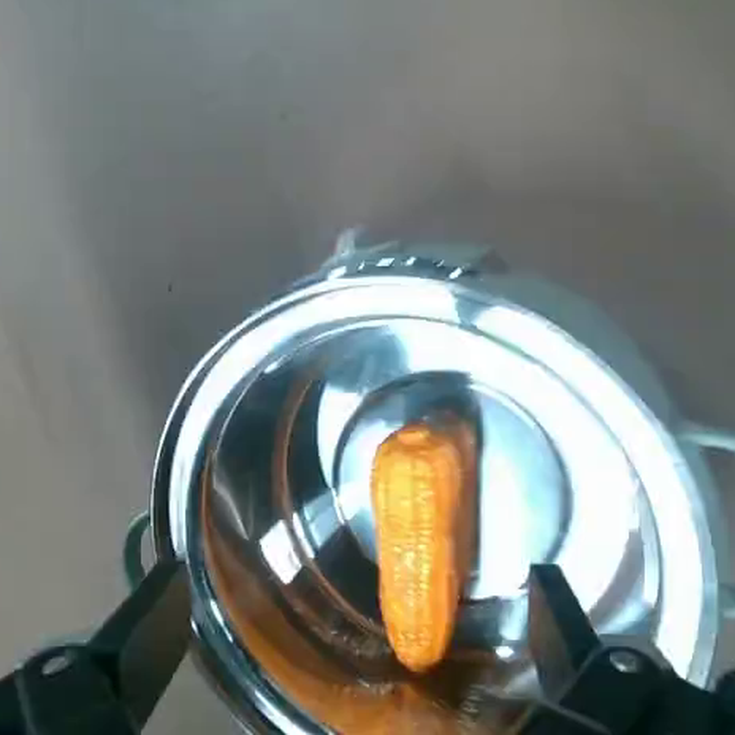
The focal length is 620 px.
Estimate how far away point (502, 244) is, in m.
0.350
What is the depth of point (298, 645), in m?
0.319
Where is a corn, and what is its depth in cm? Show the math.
Position in the image: (417, 539)
Endpoints: (422, 419), (428, 669)
Span in pixels = √((428 - 422)² + (669 - 419)²) = 250 px
Physical span ≈ 12.9 cm
Depth = focal length · physical span / span in pixels = 620 · 12.9 / 250 = 32.0 cm
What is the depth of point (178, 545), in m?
0.300
